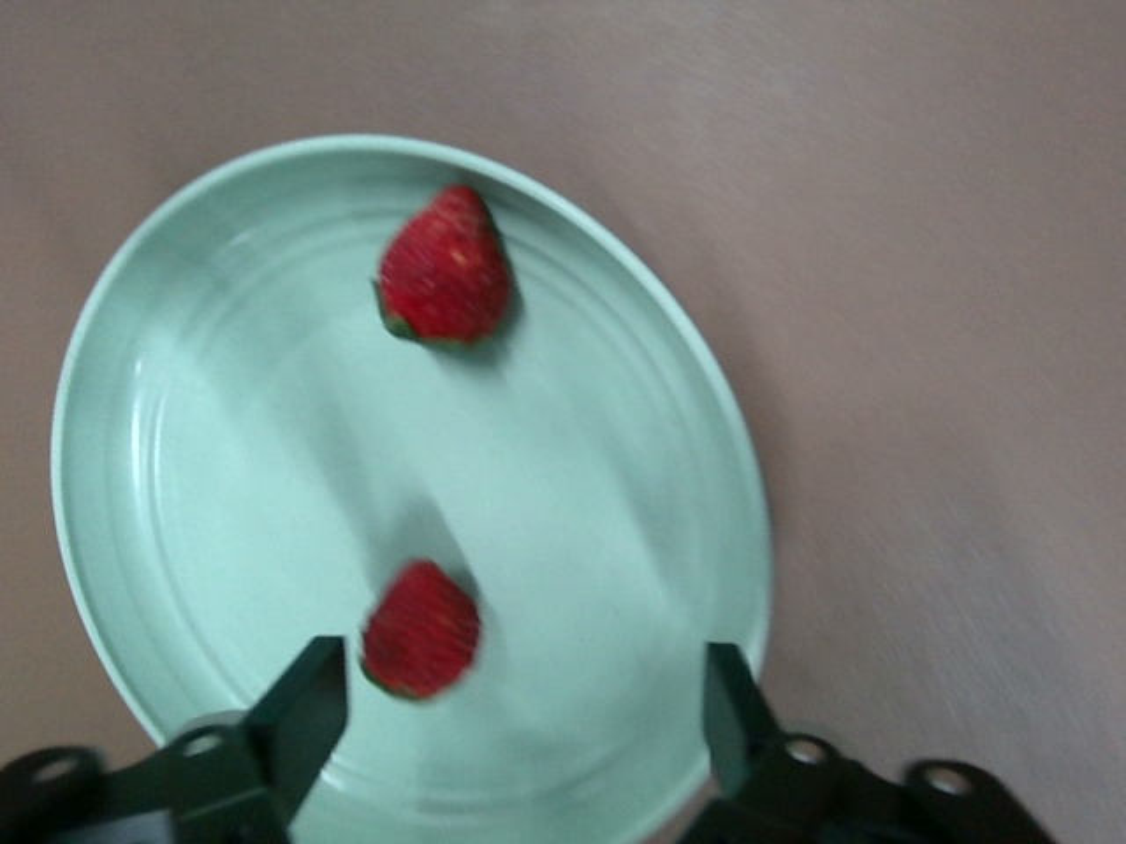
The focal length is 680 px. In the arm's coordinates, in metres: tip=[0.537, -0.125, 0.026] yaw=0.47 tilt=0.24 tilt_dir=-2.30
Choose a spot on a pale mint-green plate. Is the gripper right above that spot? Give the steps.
Pale mint-green plate: at (259, 449)
Where the gripper would land: (552, 637)
Offset right in the picture ≈ -0.088 m
Offset up in the picture ≈ 0.052 m
Picture right, in the arm's axes = (cos(yaw), sin(yaw)) = (cos(0.47), sin(0.47)) = (0.892, 0.453)
Picture up, in the arm's axes = (-sin(yaw), cos(yaw)) = (-0.453, 0.892)
Move = offset right · picture right + offset up · picture up = -0.088 · (0.892, 0.453) + 0.052 · (-0.453, 0.892) = (-0.102, 0.007) m
New position = tip + move = (0.537, -0.125) + (-0.102, 0.007) = (0.435, -0.118) m
Distance to move = √((-0.102)² + 0.007²) = 0.102 m
Lined up (within 0.02 m)? 0.102 ≥ 0.02, so no
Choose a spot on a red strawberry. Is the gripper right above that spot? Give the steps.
Red strawberry: at (424, 628)
Where the gripper would land: (552, 637)
Offset right in the picture ≈ -0.029 m
Offset up in the picture ≈ 0.009 m
Picture right, in the arm's axes = (cos(yaw), sin(yaw)) = (cos(0.47), sin(0.47)) = (0.892, 0.453)
Picture up, in the arm's axes = (-sin(yaw), cos(yaw)) = (-0.453, 0.892)
Move = offset right · picture right + offset up · picture up = -0.029 · (0.892, 0.453) + 0.009 · (-0.453, 0.892) = (-0.030, -0.005) m
New position = tip + move = (0.537, -0.125) + (-0.030, -0.005) = (0.507, -0.130) m
Distance to move = √((-0.030)² + (-0.005)²) = 0.030 m
Lined up (within 0.02 m)? 0.030 ≥ 0.02, so no
